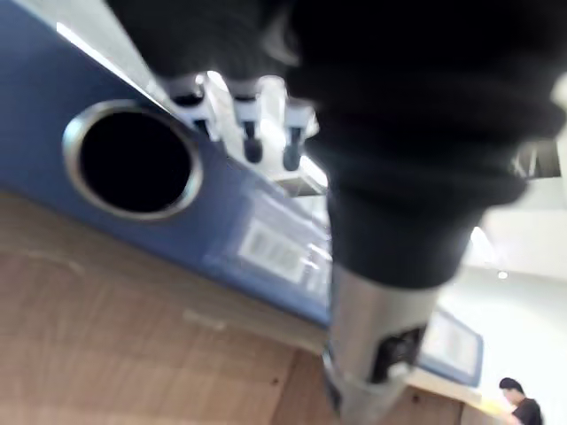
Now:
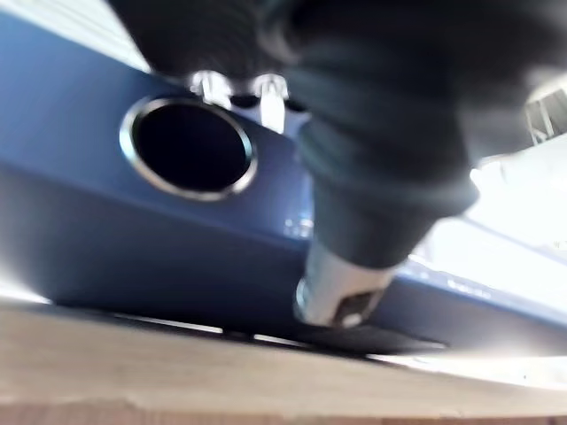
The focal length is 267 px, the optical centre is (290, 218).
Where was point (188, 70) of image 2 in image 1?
on the gripper
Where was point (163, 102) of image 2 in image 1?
moved
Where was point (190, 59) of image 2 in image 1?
on the gripper
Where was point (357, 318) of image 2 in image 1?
on the gripper
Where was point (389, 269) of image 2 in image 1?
on the gripper
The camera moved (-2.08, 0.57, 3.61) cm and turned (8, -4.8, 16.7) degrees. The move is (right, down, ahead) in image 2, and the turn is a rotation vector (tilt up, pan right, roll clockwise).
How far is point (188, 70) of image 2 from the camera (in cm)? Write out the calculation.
In image 1: it moves with the camera, so can't triangulate
Depth ~ 6.7 cm
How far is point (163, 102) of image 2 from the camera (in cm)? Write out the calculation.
In image 1: it moved, so can't triangulate
Depth ~ 8.4 cm
